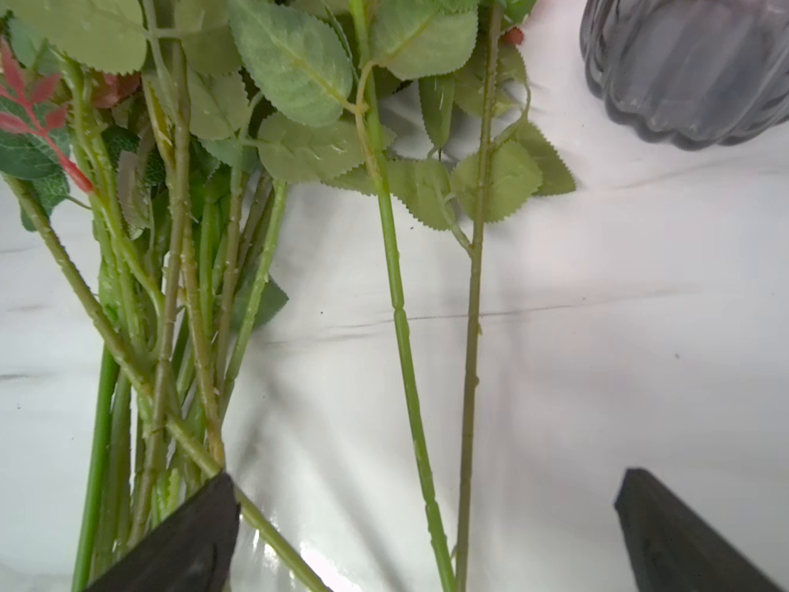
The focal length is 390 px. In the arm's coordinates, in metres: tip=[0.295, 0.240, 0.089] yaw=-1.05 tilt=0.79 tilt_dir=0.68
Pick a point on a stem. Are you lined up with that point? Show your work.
Stem: at (495, 9)
Where the gripper would land if lowered straight down: (455, 467)
Gap right in the image: about 0.025 m
Gap up in the image: about 0.186 m
Image right, in the arm's axes = (cos(yaw), sin(yaw)) = (cos(-1.05), sin(-1.05)) = (0.498, -0.867)
Image up, in the arm's axes = (-sin(yaw), cos(yaw)) = (0.867, 0.498)
Move = gap right * image right + gap up * image up = 0.025 * (0.498, -0.867) + 0.186 * (0.867, 0.498) = (0.174, 0.071) m
Target = tip + move = (0.295, 0.240) + (0.174, 0.071) = (0.469, 0.311) m
Distance to move = sqrt(0.174^2 + 0.071^2) = 0.188 m
Lined up (within 0.02 m)? 0.188 >= 0.02, so no
